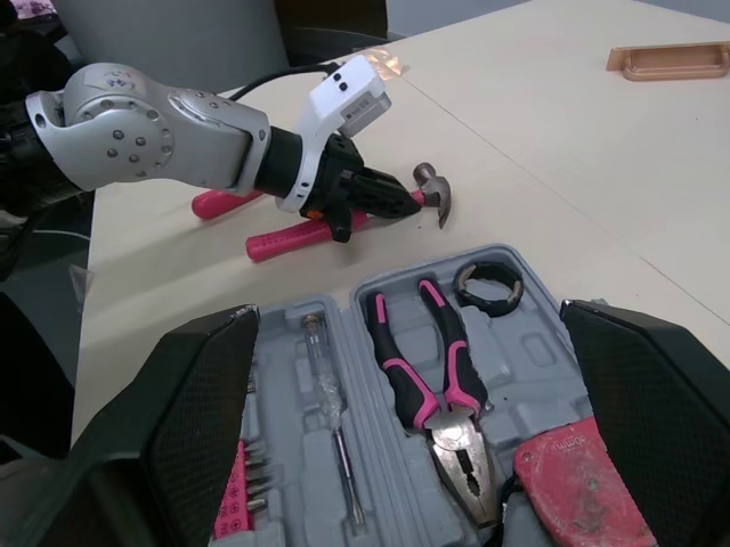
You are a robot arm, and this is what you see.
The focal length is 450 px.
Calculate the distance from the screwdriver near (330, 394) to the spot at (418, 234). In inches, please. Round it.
The distance is about 6 inches.
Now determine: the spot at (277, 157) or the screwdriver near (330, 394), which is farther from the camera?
Farther: the spot at (277, 157)
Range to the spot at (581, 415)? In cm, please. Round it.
22 centimetres from the camera.
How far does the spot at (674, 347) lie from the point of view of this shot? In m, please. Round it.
That's 0.07 metres.
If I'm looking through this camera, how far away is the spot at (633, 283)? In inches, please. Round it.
Looks like 11 inches.
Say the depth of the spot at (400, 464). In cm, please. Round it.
21 centimetres.
